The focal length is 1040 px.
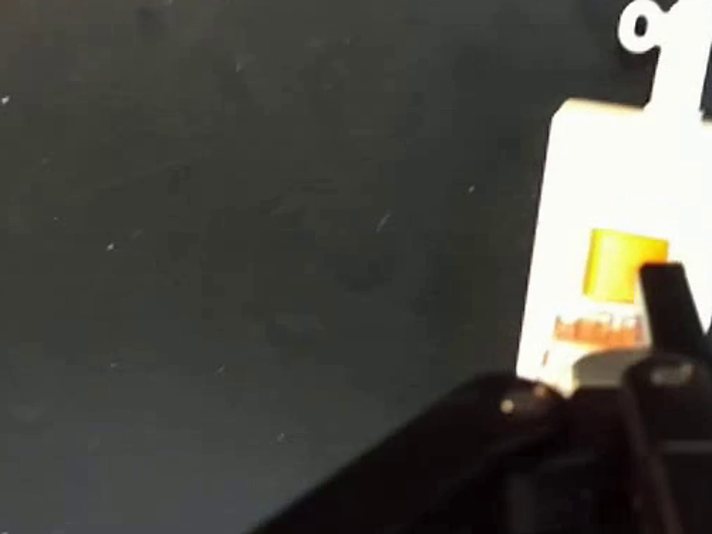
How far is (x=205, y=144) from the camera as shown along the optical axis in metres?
0.34

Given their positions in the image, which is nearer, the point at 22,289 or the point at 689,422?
the point at 689,422

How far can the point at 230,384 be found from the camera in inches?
14.15

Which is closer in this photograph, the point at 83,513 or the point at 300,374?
the point at 300,374

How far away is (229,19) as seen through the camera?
0.33 m

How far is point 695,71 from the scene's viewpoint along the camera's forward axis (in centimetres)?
27.8

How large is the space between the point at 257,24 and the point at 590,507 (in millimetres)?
237

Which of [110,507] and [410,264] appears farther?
[110,507]

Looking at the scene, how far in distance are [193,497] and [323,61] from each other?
0.16 metres

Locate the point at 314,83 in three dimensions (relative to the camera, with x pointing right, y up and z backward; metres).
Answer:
(-0.012, 0.057, -0.325)

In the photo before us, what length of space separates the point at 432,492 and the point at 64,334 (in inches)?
11.36

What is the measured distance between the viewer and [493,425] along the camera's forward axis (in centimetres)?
11.5

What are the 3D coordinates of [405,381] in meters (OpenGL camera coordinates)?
(0.017, -0.037, -0.339)

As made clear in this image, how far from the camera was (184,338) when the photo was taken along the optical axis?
1.183 ft

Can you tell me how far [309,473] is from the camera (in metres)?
0.36

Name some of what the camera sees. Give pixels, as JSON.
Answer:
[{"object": "orange switch", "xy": [617, 266]}]

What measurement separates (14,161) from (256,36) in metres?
0.09

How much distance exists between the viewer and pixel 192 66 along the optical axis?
0.34 m
